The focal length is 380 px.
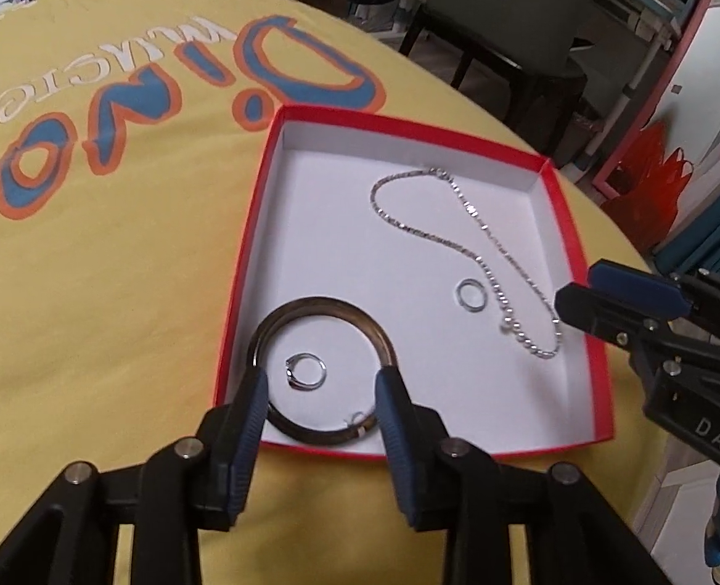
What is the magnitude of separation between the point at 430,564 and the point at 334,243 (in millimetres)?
187

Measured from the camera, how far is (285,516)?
0.150 m

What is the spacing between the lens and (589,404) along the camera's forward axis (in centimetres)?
18.8

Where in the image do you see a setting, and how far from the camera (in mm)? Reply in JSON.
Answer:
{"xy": [294, 377], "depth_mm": 183}

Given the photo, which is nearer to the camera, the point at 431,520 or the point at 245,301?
the point at 431,520

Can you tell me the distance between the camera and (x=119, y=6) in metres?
0.379

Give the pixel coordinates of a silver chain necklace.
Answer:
(426,232)

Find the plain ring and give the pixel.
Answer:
(458, 294)

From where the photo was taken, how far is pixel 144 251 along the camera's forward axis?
193 mm

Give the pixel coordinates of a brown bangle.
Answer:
(328, 301)

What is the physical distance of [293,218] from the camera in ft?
0.745

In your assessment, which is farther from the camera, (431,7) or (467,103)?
(431,7)

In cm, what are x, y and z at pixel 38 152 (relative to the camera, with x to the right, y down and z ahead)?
(-25.3, -11.0, 20.4)

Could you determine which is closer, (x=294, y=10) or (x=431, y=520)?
(x=431, y=520)

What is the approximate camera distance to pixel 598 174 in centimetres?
123.8

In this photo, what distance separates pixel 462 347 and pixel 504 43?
2.709ft

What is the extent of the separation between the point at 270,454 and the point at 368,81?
330mm

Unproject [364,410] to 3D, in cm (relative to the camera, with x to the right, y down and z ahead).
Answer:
(0.3, 5.9, 18.2)

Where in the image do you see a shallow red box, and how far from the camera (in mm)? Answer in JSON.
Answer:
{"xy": [247, 258], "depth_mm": 178}

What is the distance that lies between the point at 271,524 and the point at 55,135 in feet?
1.057

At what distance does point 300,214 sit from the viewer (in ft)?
0.755

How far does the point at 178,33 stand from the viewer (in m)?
0.321
